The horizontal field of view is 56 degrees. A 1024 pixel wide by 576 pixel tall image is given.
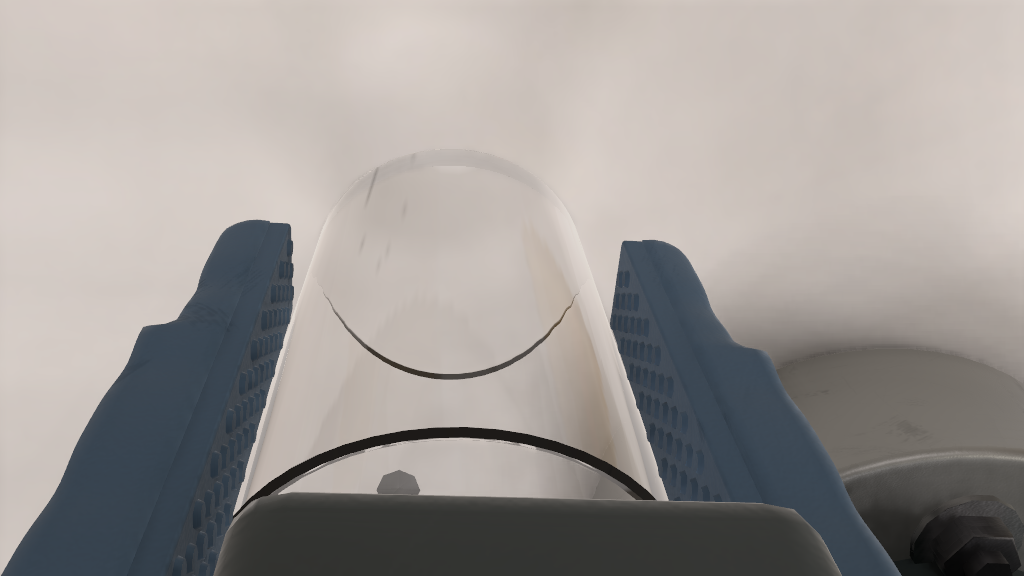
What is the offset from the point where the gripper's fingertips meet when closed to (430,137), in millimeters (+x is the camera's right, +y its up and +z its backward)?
(-9, 32, -53)

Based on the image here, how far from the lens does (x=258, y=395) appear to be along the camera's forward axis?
0.433 feet

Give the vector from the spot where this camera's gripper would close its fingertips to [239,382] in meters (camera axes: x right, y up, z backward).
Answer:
(-0.024, -0.014, 0.048)

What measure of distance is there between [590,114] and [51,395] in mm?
154

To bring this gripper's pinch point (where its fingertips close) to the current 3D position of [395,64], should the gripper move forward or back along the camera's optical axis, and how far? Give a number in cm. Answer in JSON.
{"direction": "forward", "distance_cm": 4.5}

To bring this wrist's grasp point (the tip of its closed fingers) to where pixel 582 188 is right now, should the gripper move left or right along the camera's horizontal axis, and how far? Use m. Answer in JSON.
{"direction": "right", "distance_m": 0.027}

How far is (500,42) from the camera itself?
213 millimetres

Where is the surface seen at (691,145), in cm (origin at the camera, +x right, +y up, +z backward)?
(4.2, 3.3, -22.6)

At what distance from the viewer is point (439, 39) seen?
0.21 metres

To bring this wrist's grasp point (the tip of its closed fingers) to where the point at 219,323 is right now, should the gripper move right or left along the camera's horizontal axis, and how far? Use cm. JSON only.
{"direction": "left", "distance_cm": 2.9}

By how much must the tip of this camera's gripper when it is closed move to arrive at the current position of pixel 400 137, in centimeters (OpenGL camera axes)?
(-1.6, 3.2, -5.3)

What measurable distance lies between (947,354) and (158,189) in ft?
0.67

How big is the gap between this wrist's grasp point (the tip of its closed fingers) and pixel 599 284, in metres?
0.08

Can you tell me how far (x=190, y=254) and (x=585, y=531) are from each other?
201mm

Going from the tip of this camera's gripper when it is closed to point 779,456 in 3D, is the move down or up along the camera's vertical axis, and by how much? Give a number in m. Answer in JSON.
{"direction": "down", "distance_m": 0.022}

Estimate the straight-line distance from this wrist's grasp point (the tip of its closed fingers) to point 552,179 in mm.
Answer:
67

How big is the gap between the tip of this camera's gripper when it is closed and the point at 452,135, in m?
0.06

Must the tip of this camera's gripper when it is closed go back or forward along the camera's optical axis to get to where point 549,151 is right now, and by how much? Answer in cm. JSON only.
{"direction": "forward", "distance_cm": 5.6}

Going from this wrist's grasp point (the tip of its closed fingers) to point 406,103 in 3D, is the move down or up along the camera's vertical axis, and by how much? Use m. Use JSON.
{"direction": "up", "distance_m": 0.039}

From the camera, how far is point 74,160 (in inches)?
8.64
